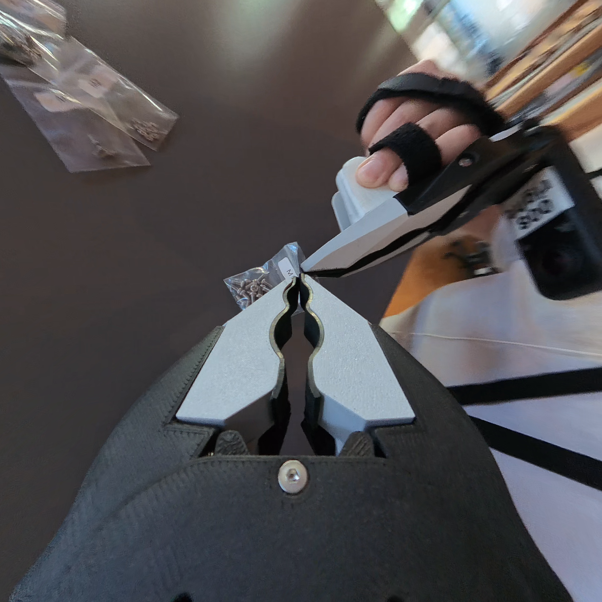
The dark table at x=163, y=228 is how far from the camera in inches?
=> 5.9
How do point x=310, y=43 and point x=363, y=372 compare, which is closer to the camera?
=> point x=363, y=372
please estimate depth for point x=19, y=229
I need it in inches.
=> 4.5
